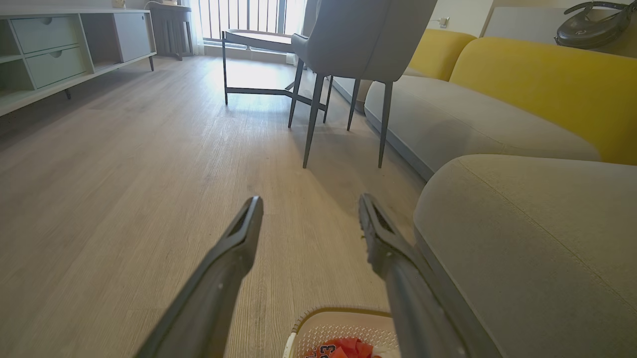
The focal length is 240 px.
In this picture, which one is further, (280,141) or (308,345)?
(280,141)

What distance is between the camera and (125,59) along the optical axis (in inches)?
68.76

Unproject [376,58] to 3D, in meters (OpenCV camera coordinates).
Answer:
(0.232, -0.431, 0.937)

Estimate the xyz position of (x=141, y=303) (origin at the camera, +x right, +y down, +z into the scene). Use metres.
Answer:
(-0.401, 0.305, 0.536)

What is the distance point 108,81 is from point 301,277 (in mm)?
2316

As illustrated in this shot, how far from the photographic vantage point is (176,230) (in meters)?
0.728

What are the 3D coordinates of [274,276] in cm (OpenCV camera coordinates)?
(-11.1, 28.0, 63.8)

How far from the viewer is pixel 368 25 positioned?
84.3 cm

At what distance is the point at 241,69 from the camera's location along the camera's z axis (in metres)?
2.713

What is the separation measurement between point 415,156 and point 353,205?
0.463 m

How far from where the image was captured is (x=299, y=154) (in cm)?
123.2

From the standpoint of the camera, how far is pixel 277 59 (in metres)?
3.330

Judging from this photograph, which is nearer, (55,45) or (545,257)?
(545,257)

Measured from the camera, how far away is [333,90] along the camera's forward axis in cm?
247.5

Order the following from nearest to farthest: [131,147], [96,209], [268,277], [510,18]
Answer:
[268,277] < [96,209] < [131,147] < [510,18]

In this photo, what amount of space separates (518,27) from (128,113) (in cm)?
274.8

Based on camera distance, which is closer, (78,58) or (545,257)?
(545,257)

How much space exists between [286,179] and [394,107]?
78.0cm

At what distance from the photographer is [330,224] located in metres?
0.832

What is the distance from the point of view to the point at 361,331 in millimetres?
452

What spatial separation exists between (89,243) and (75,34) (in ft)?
4.437

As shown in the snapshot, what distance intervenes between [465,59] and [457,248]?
1677 millimetres

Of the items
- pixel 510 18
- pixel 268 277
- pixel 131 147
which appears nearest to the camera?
pixel 268 277
